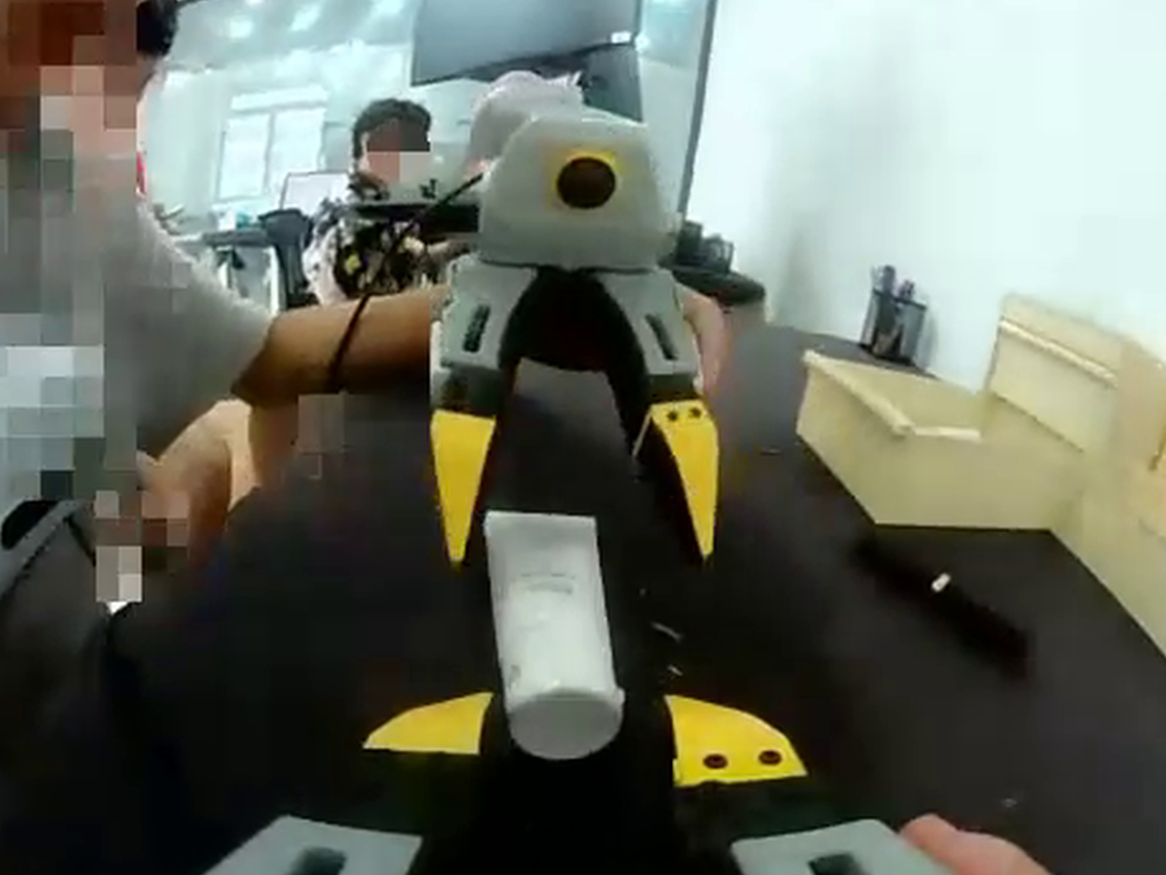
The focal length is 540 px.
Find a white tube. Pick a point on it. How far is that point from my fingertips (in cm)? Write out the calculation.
Where the fingertips would meet: pixel (633, 672), depth ≈ 12.8 cm
White tube: pixel (560, 694), depth ≈ 10.8 cm
Forward = object depth − fingertip depth = 10.8 − 12.8 = -2.0 cm
Right of the fingertips ≈ -1.7 cm
Down from the fingertips ≈ -0.3 cm
Total distance = √(forward² + right² + down²) = √((-2.0)² + (-1.7)² + (-0.3)²) = 2.6 cm
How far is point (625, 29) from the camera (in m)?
0.524
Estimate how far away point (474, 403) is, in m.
0.168
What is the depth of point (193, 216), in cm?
219.2
